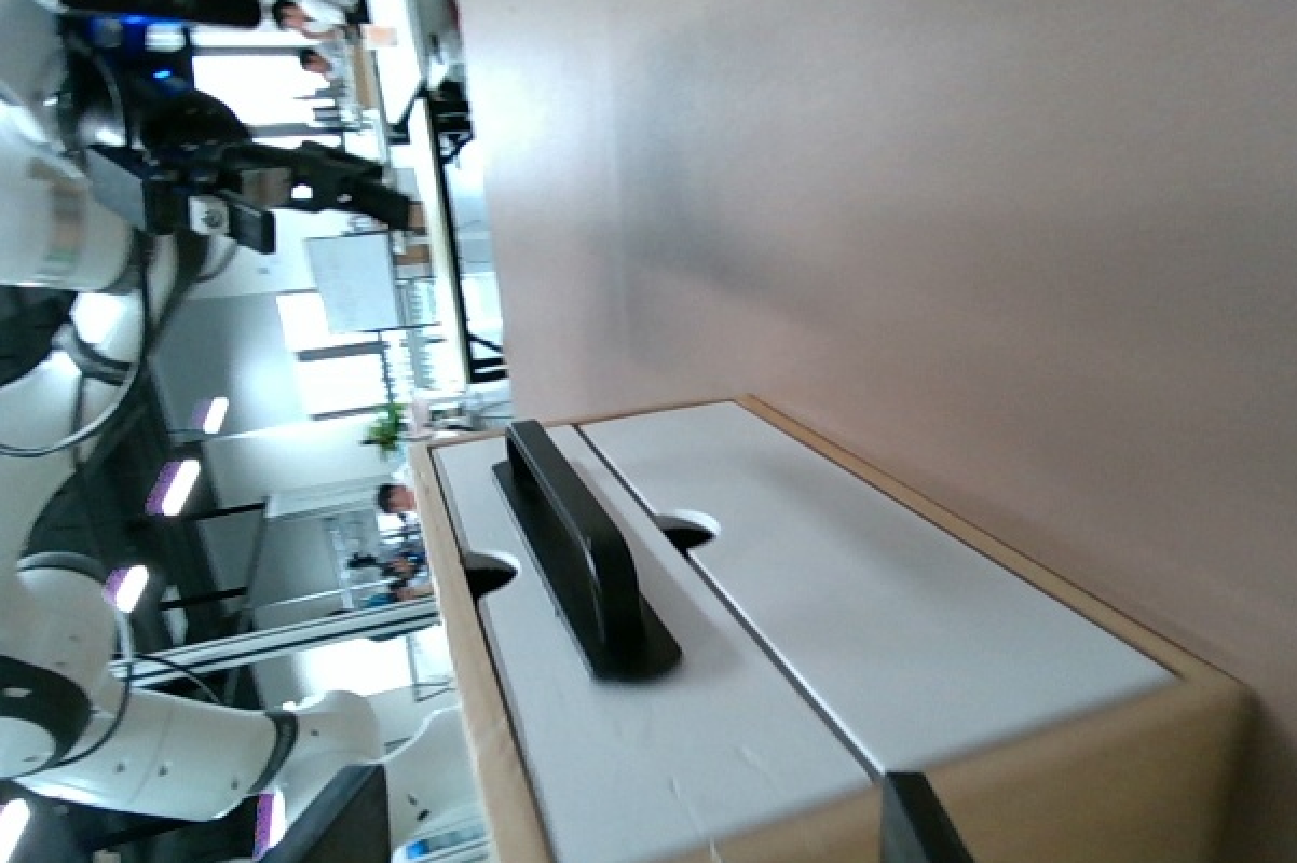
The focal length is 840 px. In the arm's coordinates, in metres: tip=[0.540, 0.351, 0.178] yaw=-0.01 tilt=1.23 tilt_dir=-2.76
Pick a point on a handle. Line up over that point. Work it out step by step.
Handle: pixel (601, 628)
Going straight down, the gripper lands at: (1264, 588)
Error right in the picture ≈ -0.086 m
Error up in the picture ≈ -0.027 m
Picture right, in the arm's axes = (cos(yaw), sin(yaw)) = (cos(-0.01), sin(-0.01)) = (1.000, -0.010)
Picture up, in the arm's axes = (-sin(yaw), cos(yaw)) = (0.010, 1.000)
Move = error right × picture right + error up × picture up = -0.086 × (1.000, -0.010) + (-0.027) × (0.010, 1.000) = (-0.086, -0.026) m
New position = tip + move = (0.540, 0.351) + (-0.086, -0.026) = (0.454, 0.325) m
Distance to move = √((-0.086)² + (-0.026)²) = 0.090 m
Lined up before the move (within 0.02 m)? 0.090 ≥ 0.02, so no
